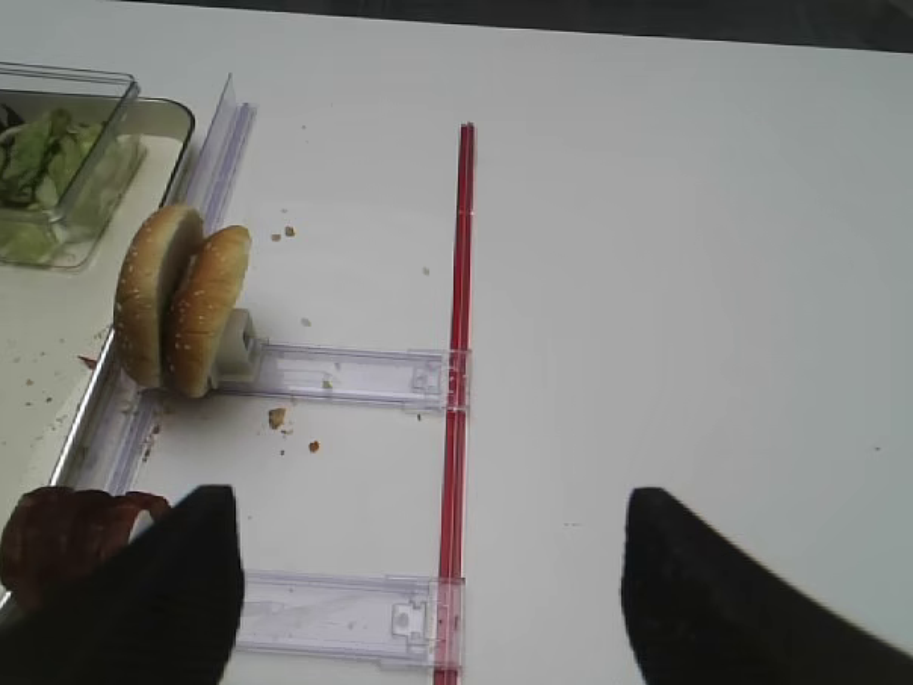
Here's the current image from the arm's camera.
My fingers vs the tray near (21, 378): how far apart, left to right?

Probably 0.218 metres left.

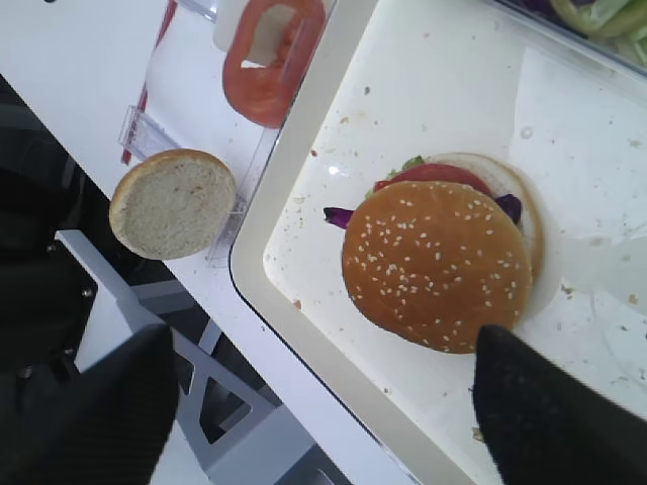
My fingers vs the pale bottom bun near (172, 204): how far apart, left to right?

Probably 0.102 metres left.

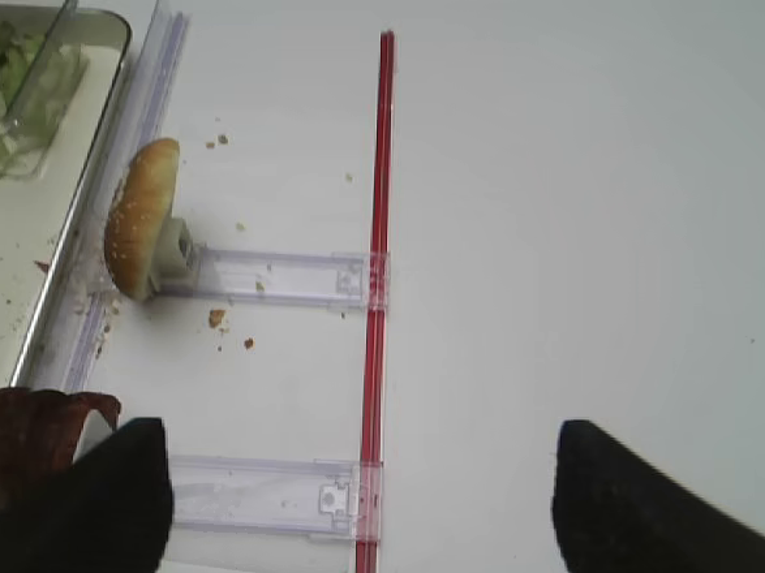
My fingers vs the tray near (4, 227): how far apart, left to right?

Probably 0.222 metres left.

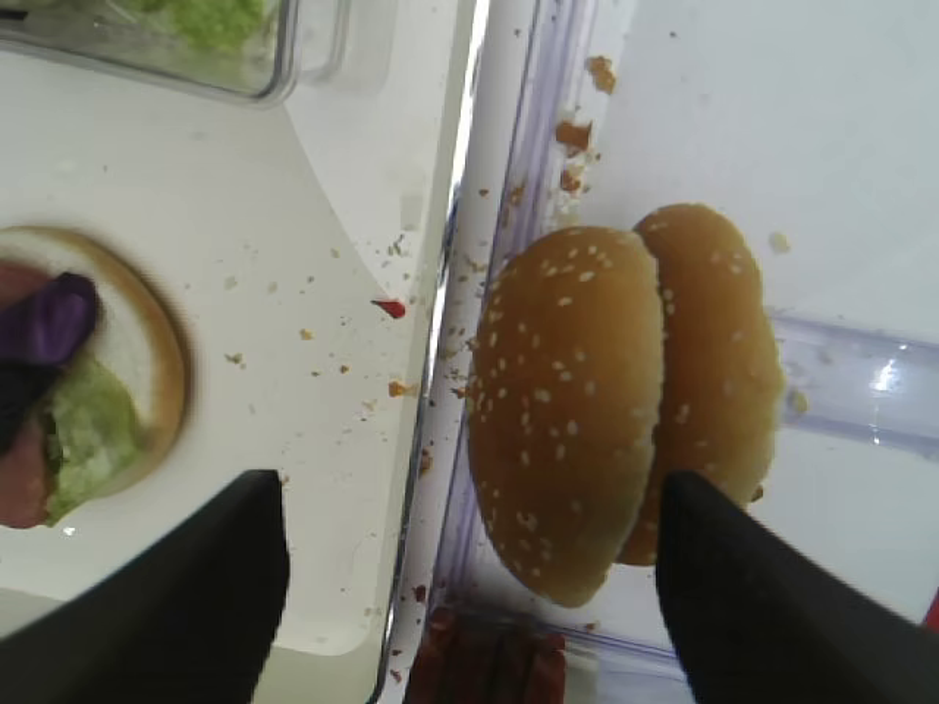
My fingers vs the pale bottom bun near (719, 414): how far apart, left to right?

Probably 0.048 metres right.

